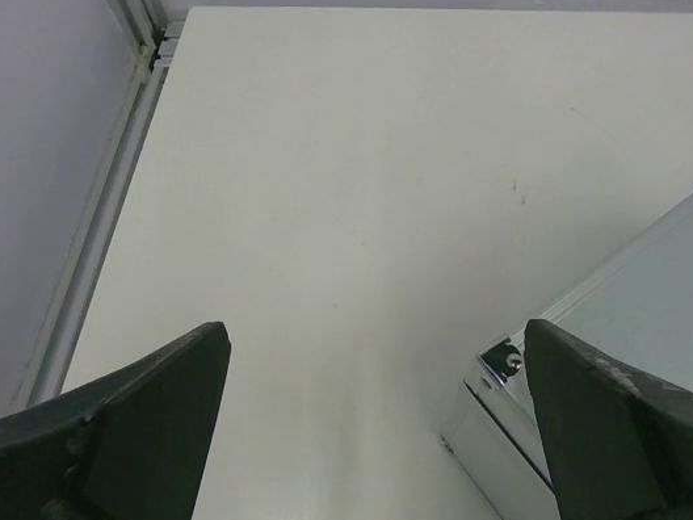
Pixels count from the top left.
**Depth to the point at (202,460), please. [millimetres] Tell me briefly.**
Approximately 128 mm.

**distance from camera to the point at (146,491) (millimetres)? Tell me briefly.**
Looks like 98 mm.

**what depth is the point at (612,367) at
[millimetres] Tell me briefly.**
It's 101 mm away.

